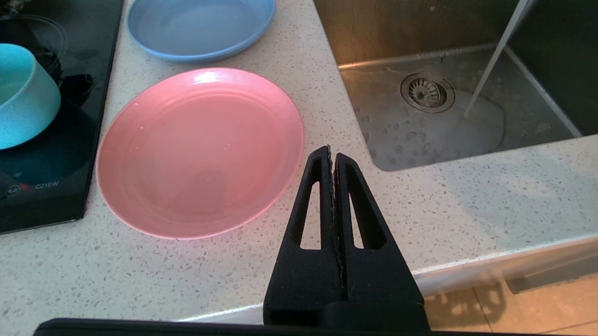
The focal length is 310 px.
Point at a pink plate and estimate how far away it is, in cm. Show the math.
Position in the image: (201, 149)
Edge pixels: (99, 185), (301, 121)
Span in the image = sqrt((301 - 99)^2 + (185 - 121)^2) = 212 px
Physical span: about 19.8 cm
Distance = focal length * physical span / span in the image = 310 * 19.8 / 212 = 29.0 cm
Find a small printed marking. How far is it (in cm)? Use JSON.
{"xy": [46, 185], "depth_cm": 29.9}
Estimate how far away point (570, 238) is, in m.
0.28
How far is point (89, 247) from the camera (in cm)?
27.2
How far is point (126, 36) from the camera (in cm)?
41.5
